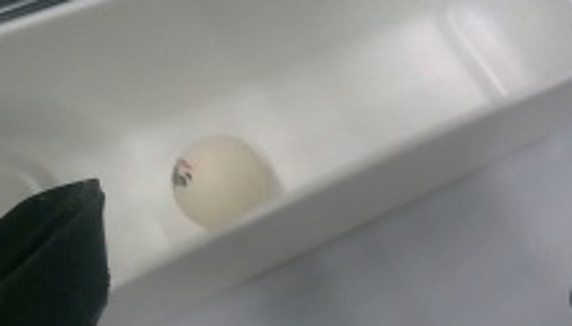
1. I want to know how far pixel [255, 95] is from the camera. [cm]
29.1 centimetres
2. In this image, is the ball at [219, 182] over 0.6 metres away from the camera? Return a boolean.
false
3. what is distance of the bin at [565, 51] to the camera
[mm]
271 millimetres
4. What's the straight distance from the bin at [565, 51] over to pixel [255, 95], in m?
0.150 metres
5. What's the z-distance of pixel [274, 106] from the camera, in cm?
29.0 centimetres
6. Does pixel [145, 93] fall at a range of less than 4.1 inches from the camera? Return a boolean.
false
